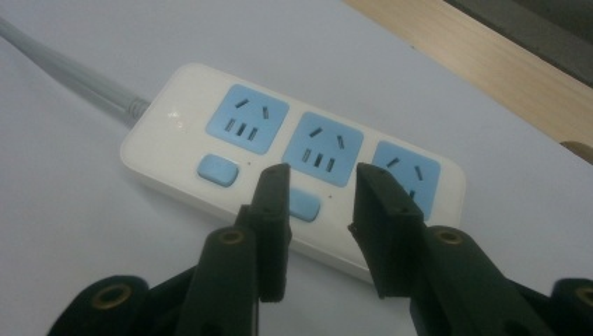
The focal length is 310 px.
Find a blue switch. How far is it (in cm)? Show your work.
Pixel: (217, 170)
Edges: (200, 162), (236, 177)
Apparent size = sqrt((236 - 200)^2 + (177 - 162)^2) = 39 px
Real size: about 1.9 cm
Distance from the camera = focal length * real size / apparent size = 310 * 1.9 / 39 = 15.1 cm
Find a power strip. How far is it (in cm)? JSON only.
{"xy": [218, 129], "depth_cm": 15.5}
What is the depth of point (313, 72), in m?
0.212
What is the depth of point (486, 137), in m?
0.202
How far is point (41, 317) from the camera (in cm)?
14.1
